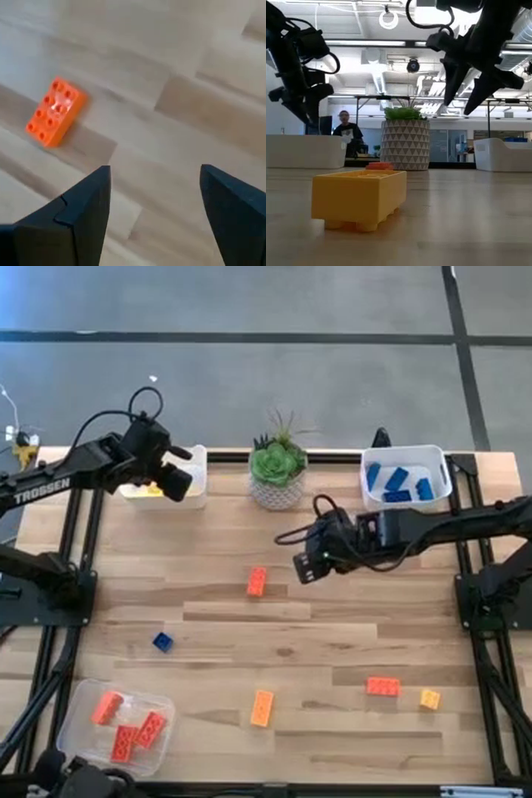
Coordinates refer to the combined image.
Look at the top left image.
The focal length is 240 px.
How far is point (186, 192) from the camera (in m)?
0.220
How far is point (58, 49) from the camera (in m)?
0.260
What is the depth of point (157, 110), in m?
0.230
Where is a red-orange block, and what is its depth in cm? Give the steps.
Location: (54, 111)
Opposite edges: (39, 141), (73, 85)
Span in the image = √((73 - 39)² + (141 - 85)²) = 66 px
Actual span ≈ 6.4 cm
Distance from the camera = focal length × actual span / span in the image = 240 × 6.4 / 66 = 23.3 cm
